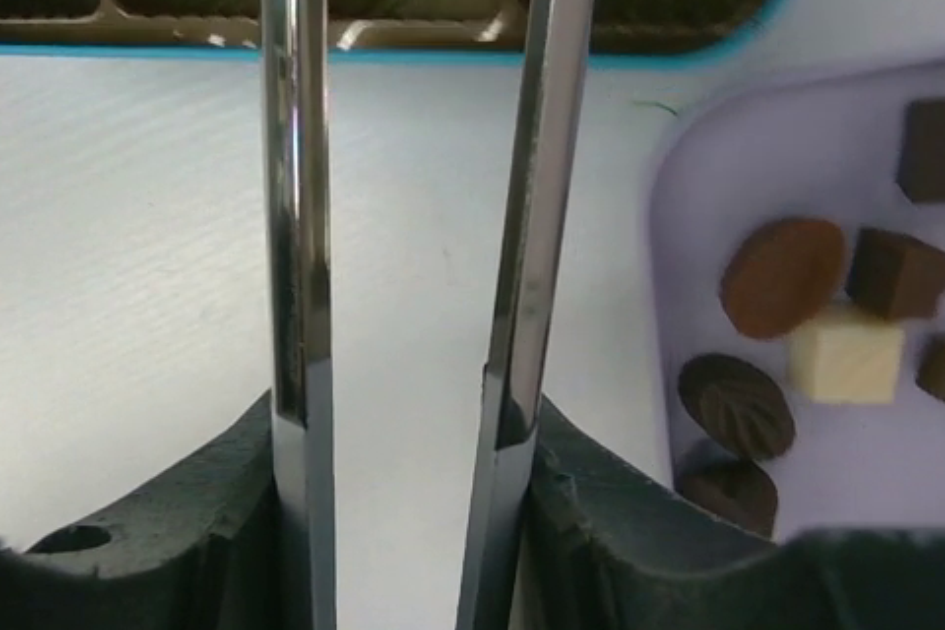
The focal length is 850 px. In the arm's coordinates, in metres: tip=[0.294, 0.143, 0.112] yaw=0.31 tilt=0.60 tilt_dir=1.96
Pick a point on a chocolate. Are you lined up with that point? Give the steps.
Chocolate: pixel (782, 272)
Going straight down, the gripper lands at: (424, 238)
Offset right in the image ~ 0.096 m
Offset up in the image ~ -0.002 m
Image right, in the arm's axes = (cos(yaw), sin(yaw)) = (cos(0.31), sin(0.31)) = (0.952, 0.305)
Image up, in the arm's axes = (-sin(yaw), cos(yaw)) = (-0.305, 0.952)
Move = offset right * image right + offset up * image up = 0.096 * (0.952, 0.305) + (-0.002) * (-0.305, 0.952) = (0.092, 0.027) m
Goal = tip + move = (0.294, 0.143) + (0.092, 0.027) = (0.386, 0.170) m
Length of the move = sqrt(0.092**2 + 0.027**2) = 0.096 m
Lined up (within 0.02 m)? 0.096 >= 0.02, so no
